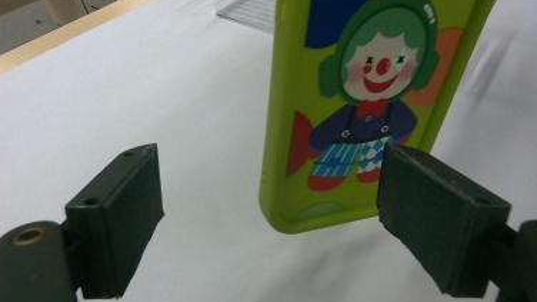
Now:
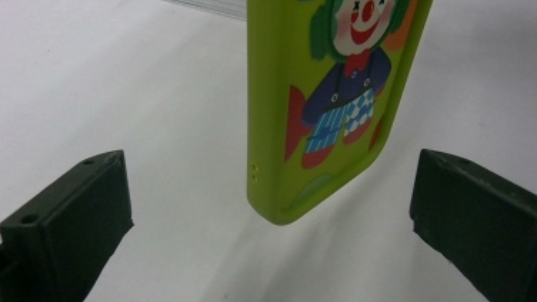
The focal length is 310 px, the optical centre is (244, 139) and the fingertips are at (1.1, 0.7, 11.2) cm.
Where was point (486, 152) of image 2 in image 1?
out of view
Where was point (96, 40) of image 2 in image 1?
[183, 59]
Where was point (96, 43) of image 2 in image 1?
[183, 62]
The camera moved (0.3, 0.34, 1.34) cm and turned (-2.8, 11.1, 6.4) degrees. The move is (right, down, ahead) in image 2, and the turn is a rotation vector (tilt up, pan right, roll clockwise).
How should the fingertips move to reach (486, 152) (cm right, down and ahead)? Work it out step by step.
Same point in image 1: out of view, so can't triangulate
Estimated depth ≈ 19.0 cm
Right of the camera ≈ 15.0 cm
Down from the camera ≈ 0.8 cm
From the fingertips = (right, down, depth) − fingertips = (15.0, 0.8, 19.0) − (1.1, 0.7, 11.2) = (13.9, 0.1, 7.8) cm
Between the fingers? no
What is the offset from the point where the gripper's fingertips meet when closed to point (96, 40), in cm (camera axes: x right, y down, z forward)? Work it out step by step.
Same point in image 1: (183, 59)
Lens distortion: small
Corrected for the turn = (183, 59) rotated by (2.8, -11.1, -6.4) degrees = (106, 48)
Parallax in x = 106 − 96 = 10 px
Pixels from centre = 106 − 244 = -138 px
Depth = (focal length × move right − pixels from centre × move ahead) / parallax = (310 × 0.3 − (-138) × 1.34) / 10 = (93 − (-184.92)) / 10 = 277.92 / 10 = 27.8 cm
Right of the camera = (x − centre x) × depth / focal length = (96 − 244) × 27.8 / 310 = -13.3 cm
Down from the camera = (y − centre y) × depth / focal length = (40 − 139) × 27.8 / 310 = -8.9 cm
From the fingertips = (right, down, depth) − fingertips = (-13.3, -8.9, 27.8) − (1.1, 0.7, 11.2) = (-14.4, -9.6, 16.6) cm
Between the fingers? no
